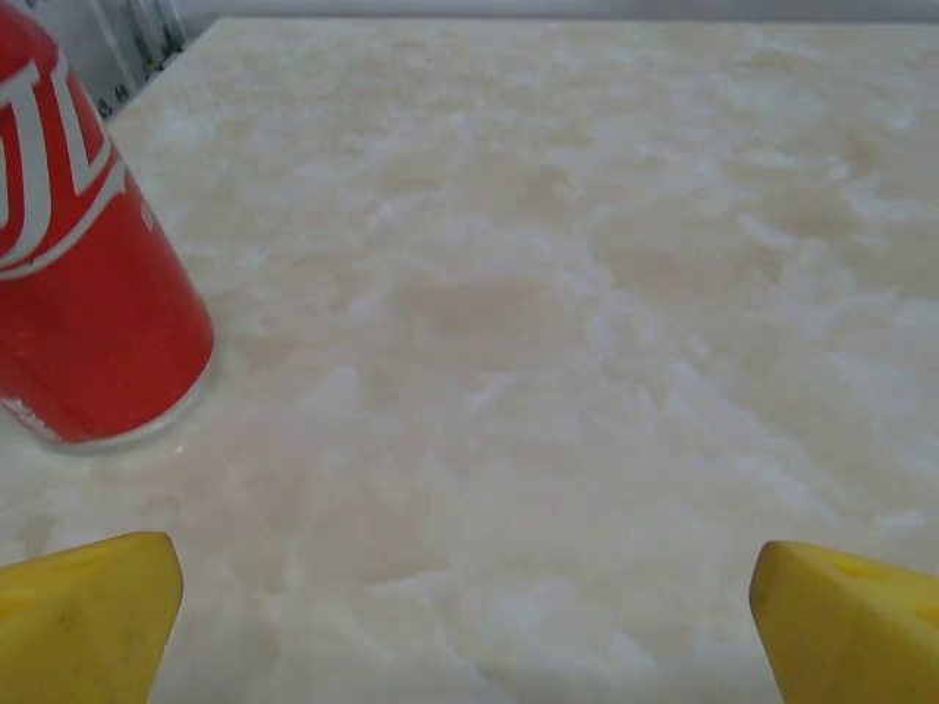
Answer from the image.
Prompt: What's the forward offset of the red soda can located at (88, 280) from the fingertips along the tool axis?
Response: About 6.6 centimeters.

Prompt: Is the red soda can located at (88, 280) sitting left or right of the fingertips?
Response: That's left.

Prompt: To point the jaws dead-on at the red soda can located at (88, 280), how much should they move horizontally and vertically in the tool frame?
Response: It's 9.3 centimeters to the left and 2.7 centimeters up in the gripper's frame.

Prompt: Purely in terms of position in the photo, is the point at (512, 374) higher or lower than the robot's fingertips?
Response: In the photo, the point at (512, 374) appears higher than the robot's fingertips.

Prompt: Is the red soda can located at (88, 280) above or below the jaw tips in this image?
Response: The red soda can located at (88, 280) appears above the jaw tips in the image.

